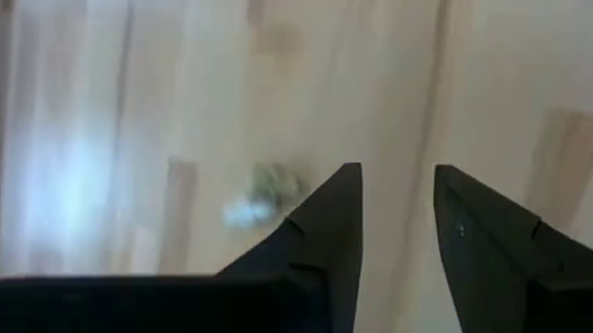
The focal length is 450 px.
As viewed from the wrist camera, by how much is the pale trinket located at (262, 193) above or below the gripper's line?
Relative to where the jaws point in the wrist view, the pale trinket located at (262, 193) is 0.080 m down.
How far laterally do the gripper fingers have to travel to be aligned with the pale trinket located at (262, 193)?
The lateral move that lines the hand up with the pale trinket located at (262, 193) is 0.066 m left.
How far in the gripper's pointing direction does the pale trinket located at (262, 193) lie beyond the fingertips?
Ignoring sideways offset, the pale trinket located at (262, 193) is ahead of the fingertips along the gripper's pointing direction by 0.128 m.
